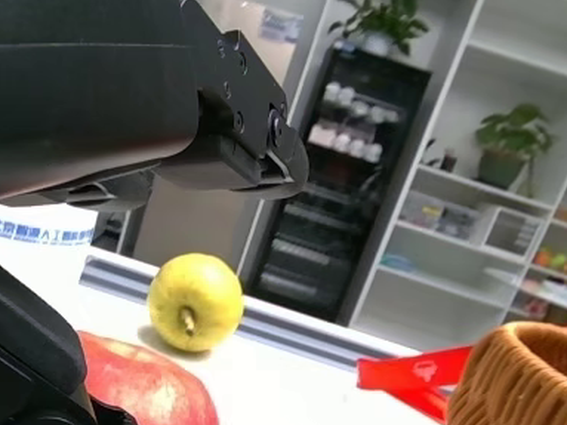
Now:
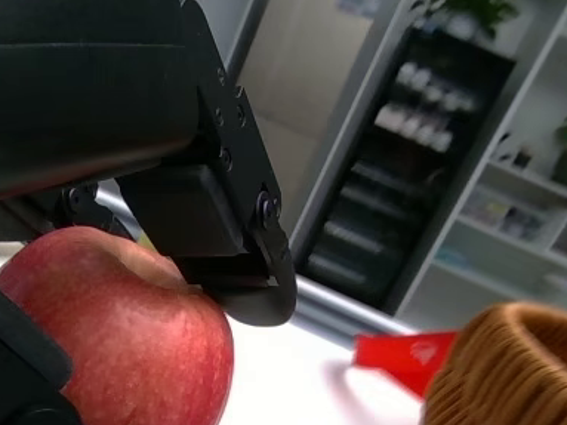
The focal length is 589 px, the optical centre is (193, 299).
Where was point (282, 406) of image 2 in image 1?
out of view
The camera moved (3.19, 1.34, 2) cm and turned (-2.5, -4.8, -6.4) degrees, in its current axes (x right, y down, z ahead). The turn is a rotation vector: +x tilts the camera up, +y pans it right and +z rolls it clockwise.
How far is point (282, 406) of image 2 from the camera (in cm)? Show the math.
In image 1: out of view, so can't triangulate
Depth ≈ 25.6 cm
